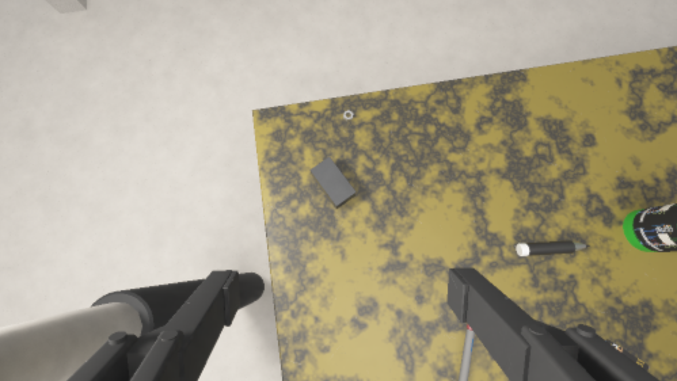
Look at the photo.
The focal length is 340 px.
How far back from the lens is the marker near (548, 248)?
[a] 0.22m
[b] 0.43m
=> [b] 0.43m
How far into the scene is the pen near (463, 376), counting from the camera?
[a] 0.41m
[b] 0.90m
[c] 1.97m
[d] 4.32m
=> [a] 0.41m
What depth does the camera see pixel (381, 117) at?
[a] 0.48m
[b] 0.28m
[c] 0.84m
=> [a] 0.48m
So how far away from us is the block near (333, 182) in this picture?
[a] 0.11m
[b] 0.22m
[c] 0.43m
[d] 0.05m
=> [c] 0.43m
